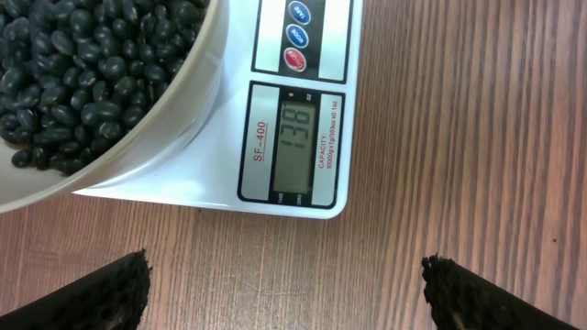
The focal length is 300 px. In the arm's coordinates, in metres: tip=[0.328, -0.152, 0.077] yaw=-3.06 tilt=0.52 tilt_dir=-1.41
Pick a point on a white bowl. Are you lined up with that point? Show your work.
White bowl: at (176, 117)
Where the gripper would land: (299, 230)
Error right in the image ~ -0.039 m
Error up in the image ~ 0.050 m
Image right, in the arm's axes = (cos(yaw), sin(yaw)) = (cos(-3.06), sin(-3.06)) = (-0.997, -0.082)
Image up, in the arm's axes = (-sin(yaw), cos(yaw)) = (0.082, -0.997)
Move = error right * image right + error up * image up = -0.039 * (-0.997, -0.082) + 0.050 * (0.082, -0.997) = (0.043, -0.047) m
Goal = tip + move = (0.328, -0.152) + (0.043, -0.047) = (0.371, -0.199) m
Distance to move = sqrt(0.043**2 + (-0.047)**2) = 0.064 m
Lined up (within 0.02 m)? 0.064 >= 0.02, so no
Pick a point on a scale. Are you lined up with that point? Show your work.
Scale: at (263, 161)
Where the gripper would land: (299, 230)
Error right in the image ~ -0.019 m
Error up in the image ~ 0.041 m
Image right, in the arm's axes = (cos(yaw), sin(yaw)) = (cos(-3.06), sin(-3.06)) = (-0.997, -0.082)
Image up, in the arm's axes = (-sin(yaw), cos(yaw)) = (0.082, -0.997)
Move = error right * image right + error up * image up = -0.019 * (-0.997, -0.082) + 0.041 * (0.082, -0.997) = (0.022, -0.039) m
Goal = tip + move = (0.328, -0.152) + (0.022, -0.039) = (0.350, -0.191) m
Distance to move = sqrt(0.022**2 + (-0.039)**2) = 0.045 m
Lined up (within 0.02 m)? 0.045 >= 0.02, so no
